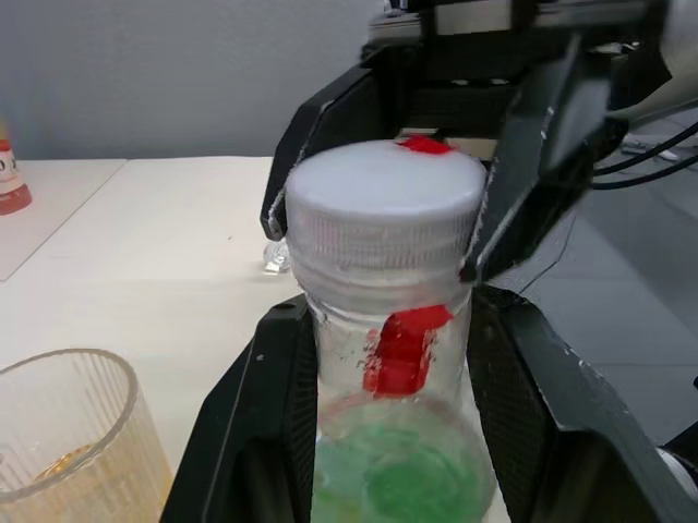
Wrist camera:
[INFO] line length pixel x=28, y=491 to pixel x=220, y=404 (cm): 11.3
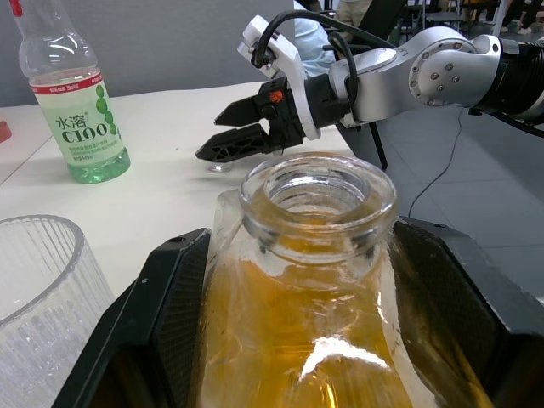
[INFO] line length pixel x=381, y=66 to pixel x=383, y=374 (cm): 27.3
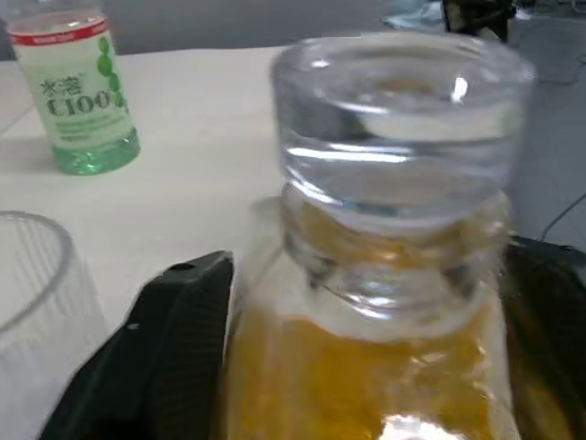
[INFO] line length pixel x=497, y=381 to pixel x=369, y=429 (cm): 2.3
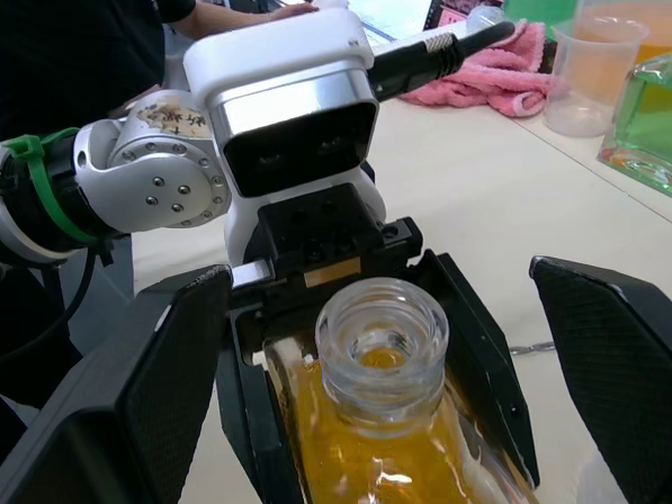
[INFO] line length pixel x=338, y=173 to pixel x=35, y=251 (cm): 16.7
